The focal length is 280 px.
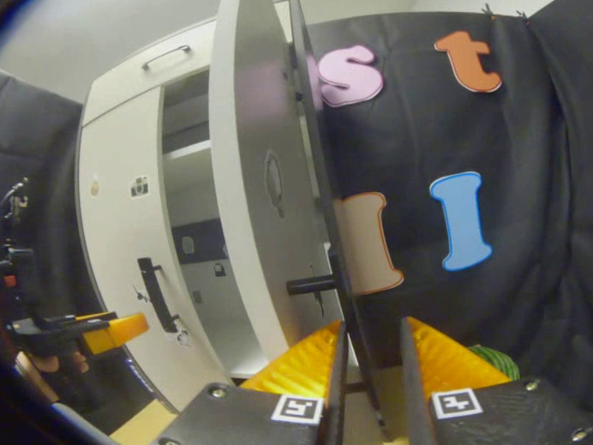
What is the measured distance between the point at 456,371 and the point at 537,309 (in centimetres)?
69.6

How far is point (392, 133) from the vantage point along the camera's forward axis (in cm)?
53.0

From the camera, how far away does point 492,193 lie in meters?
0.477

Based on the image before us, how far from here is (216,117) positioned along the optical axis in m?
0.119

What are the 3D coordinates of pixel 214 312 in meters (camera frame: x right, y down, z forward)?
(-0.205, 0.238, 0.611)

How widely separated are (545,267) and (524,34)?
740 mm

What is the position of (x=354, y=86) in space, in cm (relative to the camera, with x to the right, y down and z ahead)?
(11.5, -35.1, 54.8)

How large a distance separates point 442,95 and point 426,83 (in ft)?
0.165

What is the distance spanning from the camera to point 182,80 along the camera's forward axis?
0.342m

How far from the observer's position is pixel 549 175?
1.363 feet

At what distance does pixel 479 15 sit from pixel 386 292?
922mm

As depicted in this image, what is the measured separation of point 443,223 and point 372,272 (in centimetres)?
19.2

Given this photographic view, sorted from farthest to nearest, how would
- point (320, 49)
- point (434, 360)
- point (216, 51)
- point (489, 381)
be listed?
point (320, 49)
point (216, 51)
point (434, 360)
point (489, 381)

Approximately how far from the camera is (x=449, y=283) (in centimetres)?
52.2

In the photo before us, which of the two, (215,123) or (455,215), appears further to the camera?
(455,215)

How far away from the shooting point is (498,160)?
18.44 inches

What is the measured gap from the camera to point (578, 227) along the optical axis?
385 millimetres

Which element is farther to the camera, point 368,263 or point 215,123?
point 368,263

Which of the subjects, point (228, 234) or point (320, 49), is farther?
point (320, 49)

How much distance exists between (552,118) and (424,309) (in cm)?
61.0

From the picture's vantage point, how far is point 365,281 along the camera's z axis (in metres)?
0.567

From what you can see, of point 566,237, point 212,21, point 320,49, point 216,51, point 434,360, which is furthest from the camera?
point 320,49

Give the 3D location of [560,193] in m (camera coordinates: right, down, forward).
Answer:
(0.588, -0.069, 0.411)
